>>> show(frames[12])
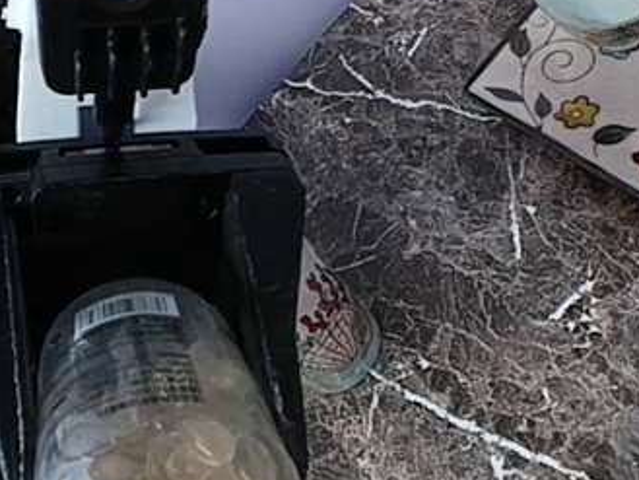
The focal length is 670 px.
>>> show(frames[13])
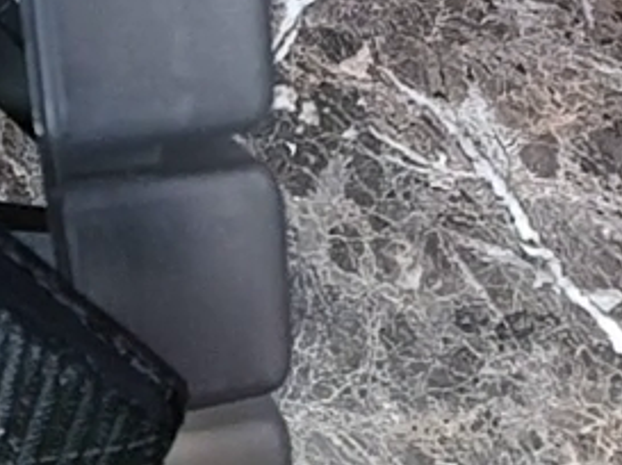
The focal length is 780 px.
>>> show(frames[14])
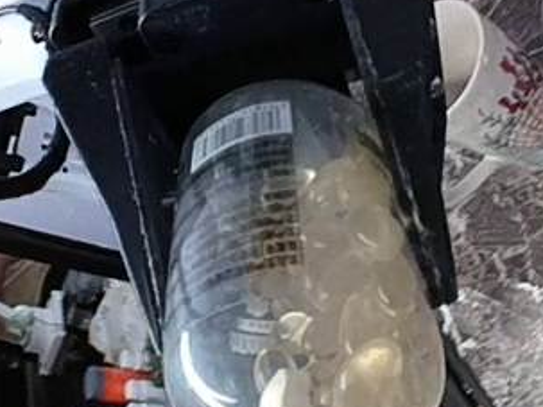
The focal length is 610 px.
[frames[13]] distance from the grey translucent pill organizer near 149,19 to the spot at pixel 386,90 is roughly 25.3 cm
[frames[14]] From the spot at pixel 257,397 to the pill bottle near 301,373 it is 0.7 cm.
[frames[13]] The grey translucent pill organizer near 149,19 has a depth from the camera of 6.7 cm.
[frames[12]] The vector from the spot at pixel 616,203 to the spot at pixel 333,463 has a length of 27.7 cm.
